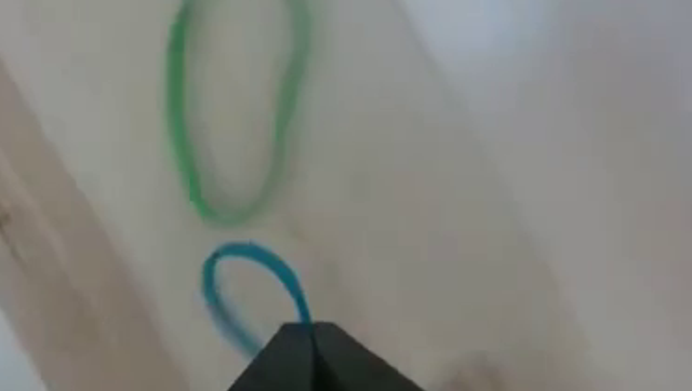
Depth reading at the surface at (179, 155) (cm)? Roughly is fine.
16
Let me check the distance from the surface at (640, 108) to the surface at (603, 259). [cm] Roughly is fine.
4
What's the range from the camera to the surface at (147, 267) (cm)? Roughly is fine.
16
is the camera less than 29 centimetres away from the surface at (93, 311)
Yes or no?
yes
What's the depth to the surface at (603, 259) (cm)? Roughly is fine.
16
Work out how far the surface at (640, 108) is from the camera's viewpoint. [cm] Roughly is fine.
16
